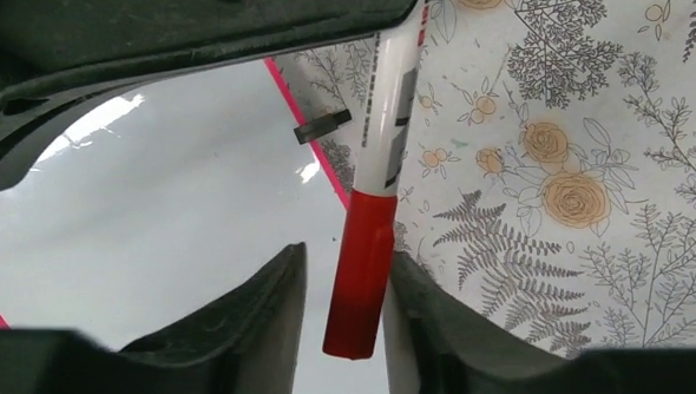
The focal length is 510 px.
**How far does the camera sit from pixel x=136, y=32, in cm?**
around 9.6 cm

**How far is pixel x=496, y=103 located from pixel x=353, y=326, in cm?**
around 23.3 cm

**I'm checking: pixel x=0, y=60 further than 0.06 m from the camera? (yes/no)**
yes

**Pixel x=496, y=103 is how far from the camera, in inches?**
around 12.3 in

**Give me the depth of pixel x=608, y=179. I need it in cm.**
around 29.6 cm

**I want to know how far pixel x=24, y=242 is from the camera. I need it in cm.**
around 36.2 cm

